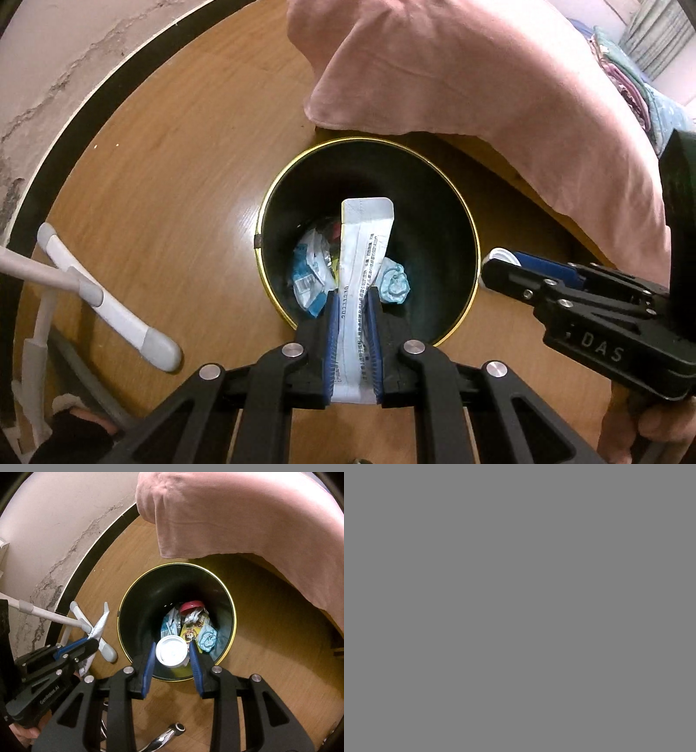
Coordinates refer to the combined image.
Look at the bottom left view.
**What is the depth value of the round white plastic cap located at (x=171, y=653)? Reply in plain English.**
Roughly 11.7 centimetres.

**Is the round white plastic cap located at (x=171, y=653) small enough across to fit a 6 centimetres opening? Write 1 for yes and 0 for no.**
1

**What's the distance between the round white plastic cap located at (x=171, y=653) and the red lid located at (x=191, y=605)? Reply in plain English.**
27.9 centimetres or so.

